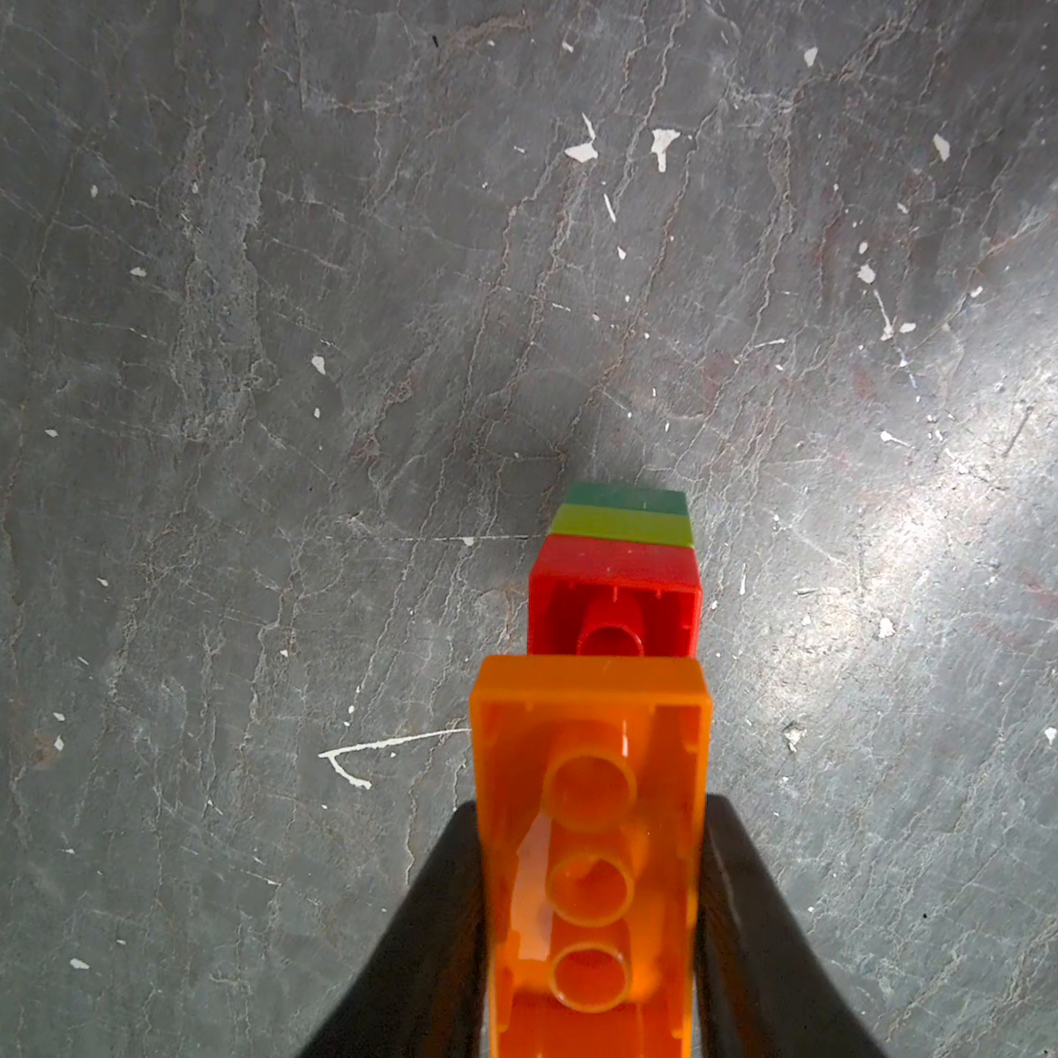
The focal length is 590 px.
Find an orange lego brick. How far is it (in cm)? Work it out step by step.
Position in the image: (590, 733)
Edges: (483, 856), (698, 856)
Span in pixels = 698 - 483 = 215 px
True span ~ 2.9 cm
Depth = focal length * true span / span in pixels = 590 * 2.9 / 215 = 8.0 cm
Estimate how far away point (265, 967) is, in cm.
29.1
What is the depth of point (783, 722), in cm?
22.3
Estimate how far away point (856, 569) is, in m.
0.20
